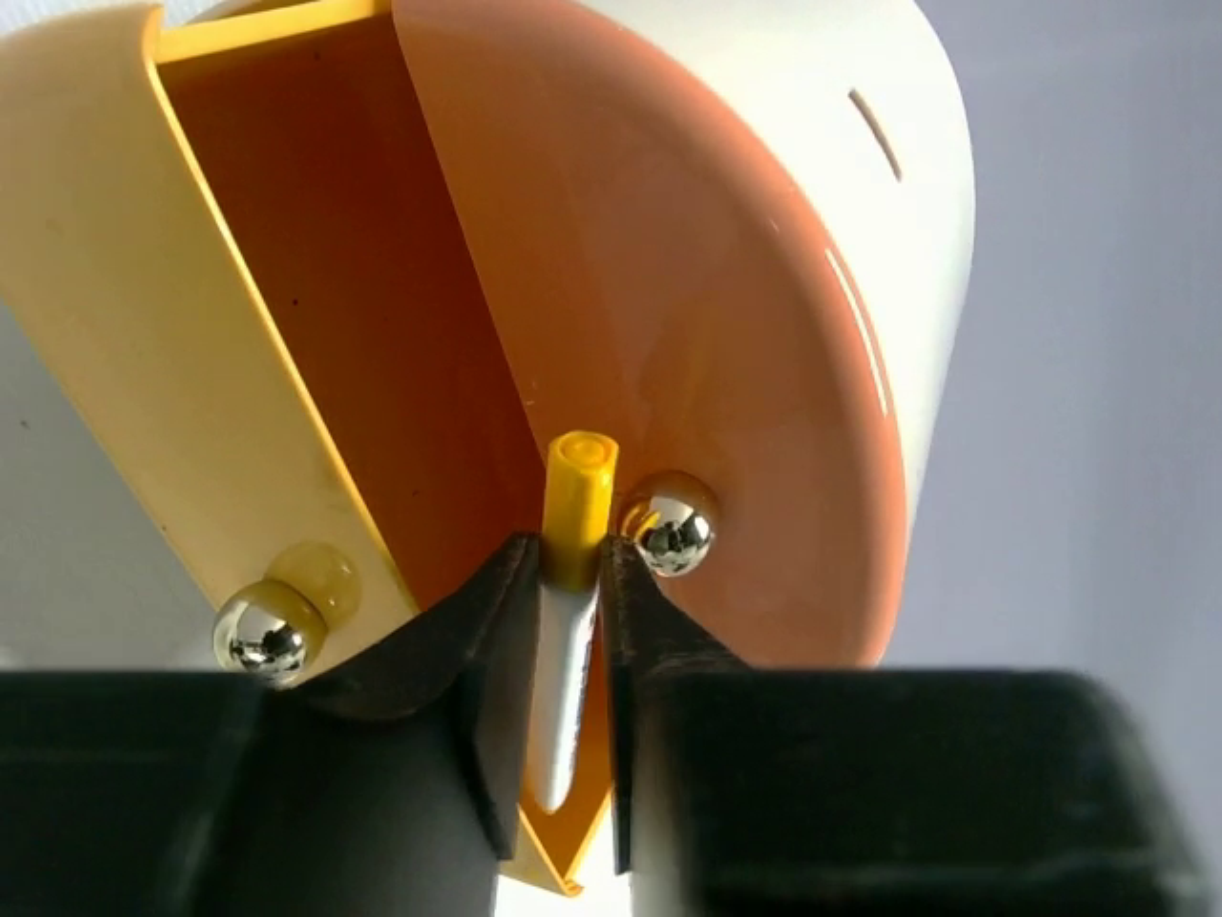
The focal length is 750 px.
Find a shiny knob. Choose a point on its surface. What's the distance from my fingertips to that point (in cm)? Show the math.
Where the fingertips would meet: at (569, 550), depth ~ 14.9 cm
Shiny knob: at (669, 520), depth ~ 15.9 cm
Ahead = object depth - fingertip depth = 15.9 - 14.9 = 1.0 cm
Right of the fingertips ~ 2.1 cm
Down from the fingertips ~ -0.5 cm
Total distance = sqrt(ahead**2 + right**2 + down**2) = sqrt(1.0**2 + 2.1**2 + (-0.5)**2) = 2.4 cm
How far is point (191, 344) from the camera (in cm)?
12.9
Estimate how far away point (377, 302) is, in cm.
22.4
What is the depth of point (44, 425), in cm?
24.3
